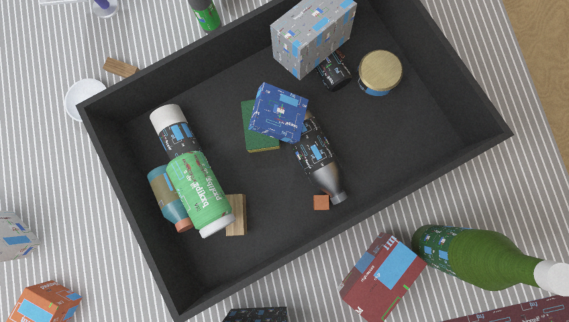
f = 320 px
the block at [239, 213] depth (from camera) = 22.9in
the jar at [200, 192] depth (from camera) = 19.6in
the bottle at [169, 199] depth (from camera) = 20.9in
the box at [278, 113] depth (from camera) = 20.4in
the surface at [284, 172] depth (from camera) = 24.6in
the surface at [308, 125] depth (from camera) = 22.3in
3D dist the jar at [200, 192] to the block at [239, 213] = 4.2in
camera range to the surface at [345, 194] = 22.7in
